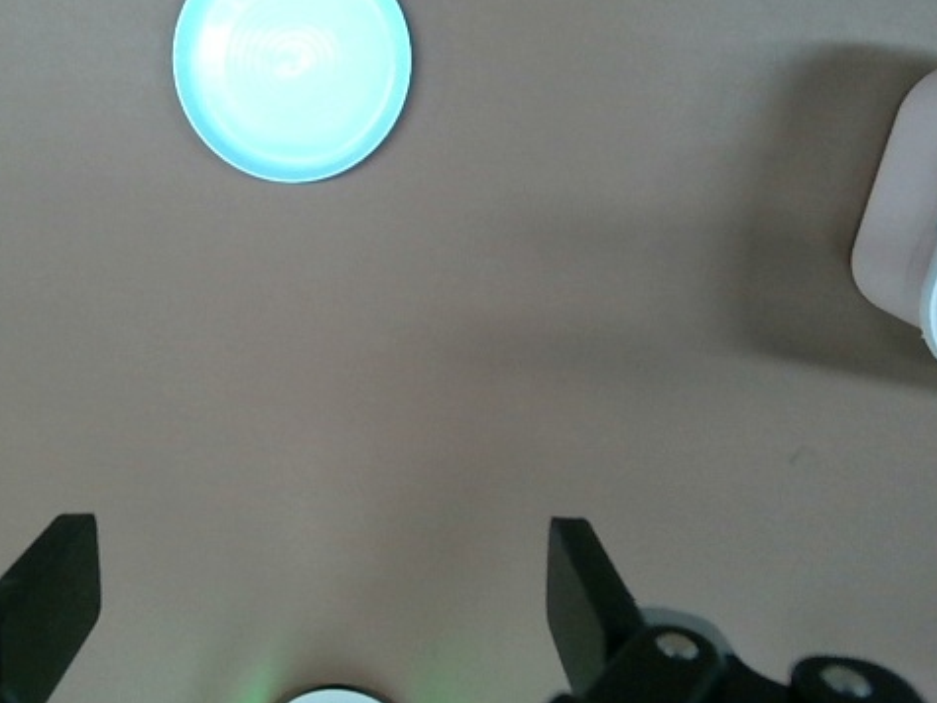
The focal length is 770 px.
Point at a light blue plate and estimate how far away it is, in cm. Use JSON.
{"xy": [292, 48], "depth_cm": 59.5}
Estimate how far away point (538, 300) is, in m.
0.635
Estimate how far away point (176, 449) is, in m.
0.678
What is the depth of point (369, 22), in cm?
58.7
